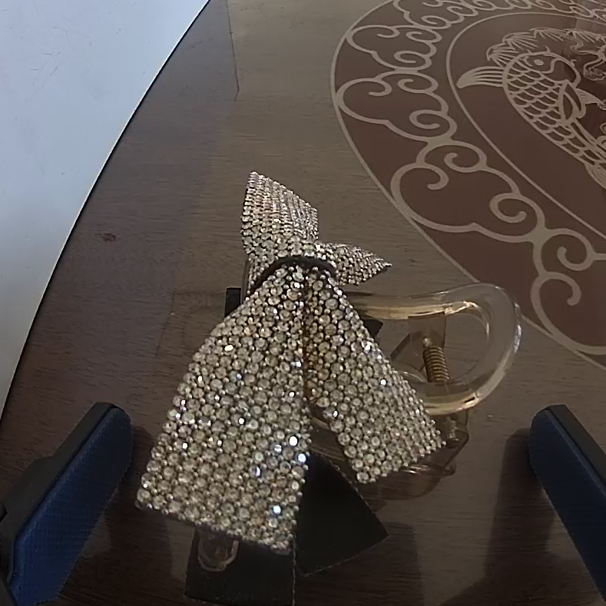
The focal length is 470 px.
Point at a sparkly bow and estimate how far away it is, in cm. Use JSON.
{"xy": [230, 453], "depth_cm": 6.2}
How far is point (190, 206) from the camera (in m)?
0.16
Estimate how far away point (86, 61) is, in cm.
14.7
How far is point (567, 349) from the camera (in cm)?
13.0
